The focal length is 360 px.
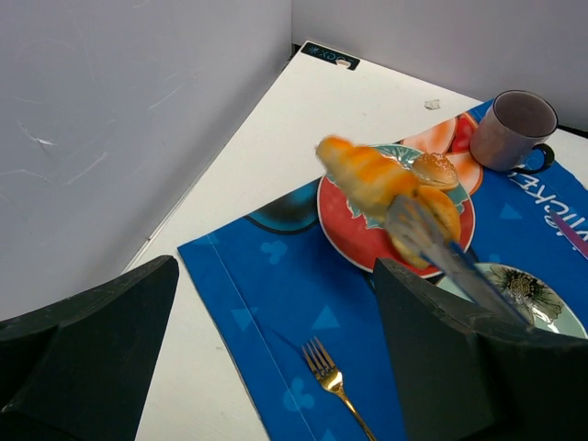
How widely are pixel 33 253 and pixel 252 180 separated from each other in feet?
0.94

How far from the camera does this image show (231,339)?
43.3cm

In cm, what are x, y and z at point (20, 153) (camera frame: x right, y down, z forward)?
(-23.0, -6.1, 30.8)

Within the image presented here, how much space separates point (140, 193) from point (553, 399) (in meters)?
0.49

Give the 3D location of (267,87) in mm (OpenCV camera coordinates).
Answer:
(-37, -265, 700)

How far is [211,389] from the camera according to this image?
410 mm

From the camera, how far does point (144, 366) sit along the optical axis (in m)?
0.12

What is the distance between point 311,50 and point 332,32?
0.05 meters

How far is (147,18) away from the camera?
1.215 ft

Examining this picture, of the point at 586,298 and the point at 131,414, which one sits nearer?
the point at 131,414

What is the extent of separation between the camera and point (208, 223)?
19.94 inches

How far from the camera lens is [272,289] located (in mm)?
459

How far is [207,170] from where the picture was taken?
0.55 meters

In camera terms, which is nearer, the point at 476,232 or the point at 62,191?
the point at 62,191

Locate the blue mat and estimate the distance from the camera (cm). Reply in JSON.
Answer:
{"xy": [267, 294], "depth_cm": 45.7}

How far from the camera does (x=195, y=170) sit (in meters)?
0.58

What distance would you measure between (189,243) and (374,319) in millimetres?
261

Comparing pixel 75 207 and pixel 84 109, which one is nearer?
pixel 84 109
